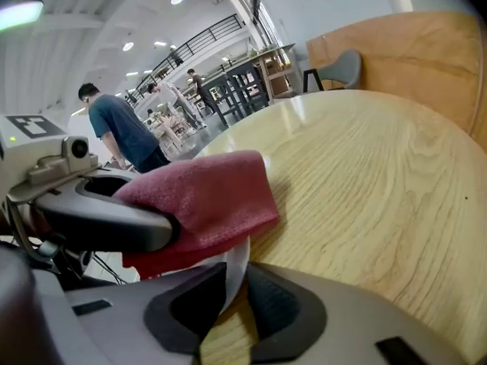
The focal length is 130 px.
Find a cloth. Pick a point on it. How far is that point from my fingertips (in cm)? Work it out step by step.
Where the fingertips would meet: pixel (227, 258), depth ≈ 10.7 cm
Cloth: pixel (221, 201), depth ≈ 10.5 cm
Ahead = object depth - fingertip depth = 10.5 - 10.7 = -0.2 cm
Right of the fingertips ≈ -0.5 cm
Down from the fingertips ≈ -4.8 cm
Straight-line distance = sqrt(ahead^2 + right^2 + down^2) = sqrt((-0.2)^2 + (-0.5)^2 + (-4.8)^2) = 4.8 cm
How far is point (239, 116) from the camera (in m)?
2.241
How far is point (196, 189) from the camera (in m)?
0.095
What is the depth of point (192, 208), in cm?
9.2
